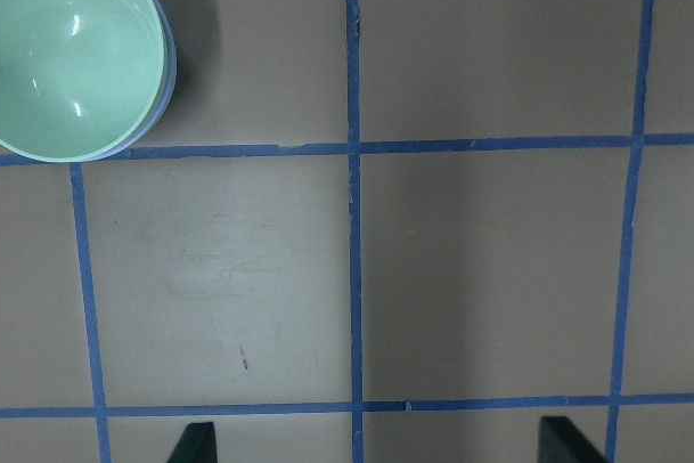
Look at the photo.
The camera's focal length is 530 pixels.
The arm's lateral step to align the jaws with the green bowl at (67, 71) is 23 centimetres left.
Measured along the approach axis, the fingertips are short of the green bowl by 28 centimetres.
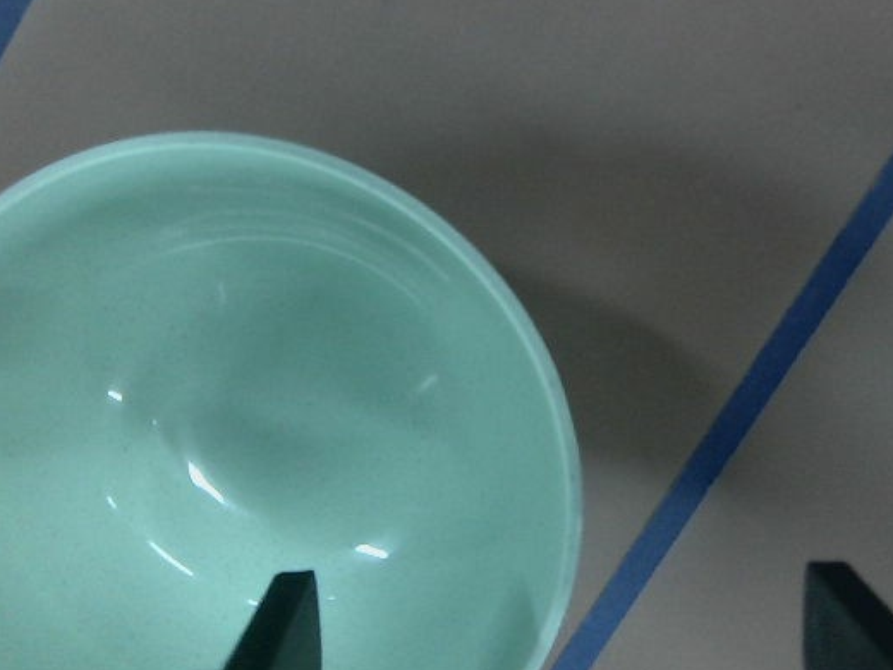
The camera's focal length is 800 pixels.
The arm's lateral step to align the jaws with the green bowl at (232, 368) is 8 centimetres left.
Measured along the approach axis, the fingertips are short of the green bowl by 6 centimetres.
